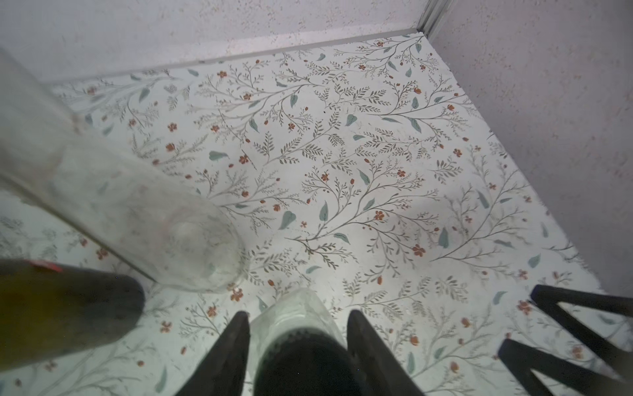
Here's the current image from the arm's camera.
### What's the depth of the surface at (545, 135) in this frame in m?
0.410m

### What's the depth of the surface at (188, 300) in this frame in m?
0.294m

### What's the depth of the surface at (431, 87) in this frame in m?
0.474m

